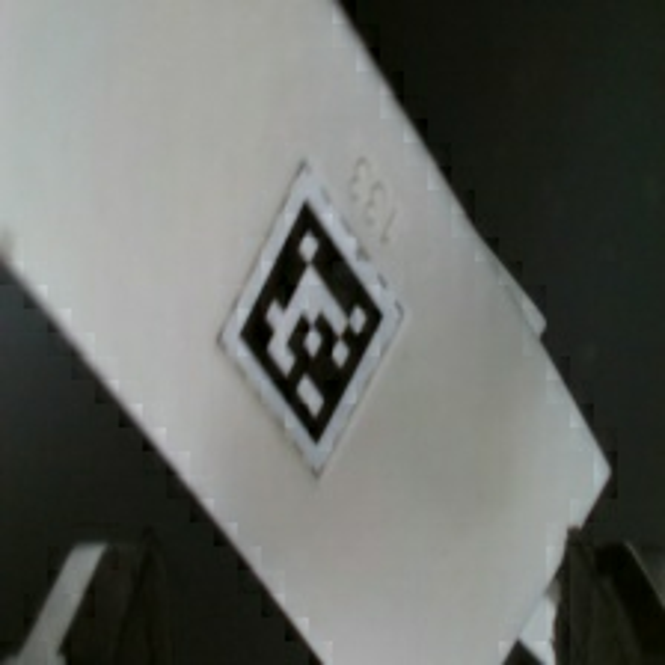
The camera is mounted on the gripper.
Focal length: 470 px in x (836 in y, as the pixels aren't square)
<question>Kindly provide the distance between the spot at pixel [108, 336] and the spot at pixel [331, 90].
(A) 7.0 centimeters
(B) 10.2 centimeters
(C) 4.8 centimeters
(D) 14.8 centimeters</question>
<answer>(C) 4.8 centimeters</answer>
<question>how far between the spot at pixel [428, 618] and the spot at pixel [250, 212]
(A) 9.1 centimeters
(B) 6.1 centimeters</question>
<answer>(B) 6.1 centimeters</answer>
<question>Where along the depth axis is the spot at pixel [497, 592], counting from the camera?
(A) 6.9 centimeters
(B) 10.2 centimeters</question>
<answer>(B) 10.2 centimeters</answer>
<question>Length of the straight line joining the spot at pixel [428, 390] and the spot at pixel [497, 592]?
(A) 3.1 centimeters
(B) 1.5 centimeters
(C) 0.7 centimeters</question>
<answer>(A) 3.1 centimeters</answer>
<question>How far from the camera would you say the spot at pixel [298, 348] is?
(A) 4.1 centimeters
(B) 9.0 centimeters</question>
<answer>(B) 9.0 centimeters</answer>
